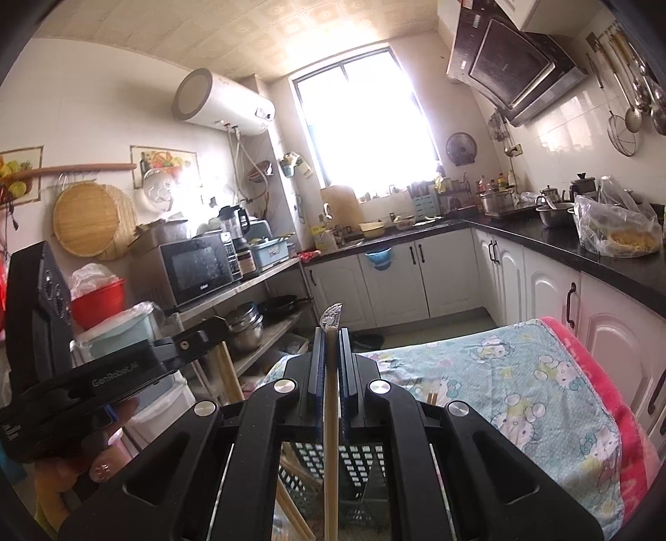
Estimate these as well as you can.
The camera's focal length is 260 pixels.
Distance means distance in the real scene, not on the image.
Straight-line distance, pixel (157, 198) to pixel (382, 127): one hundred ninety-eight centimetres.
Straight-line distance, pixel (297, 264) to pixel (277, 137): one hundred twenty-eight centimetres.
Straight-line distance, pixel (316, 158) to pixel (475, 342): two hundred twenty-five centimetres.
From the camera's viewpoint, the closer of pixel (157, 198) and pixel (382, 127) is pixel (157, 198).
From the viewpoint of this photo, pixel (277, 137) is two hundred fourteen centimetres away.
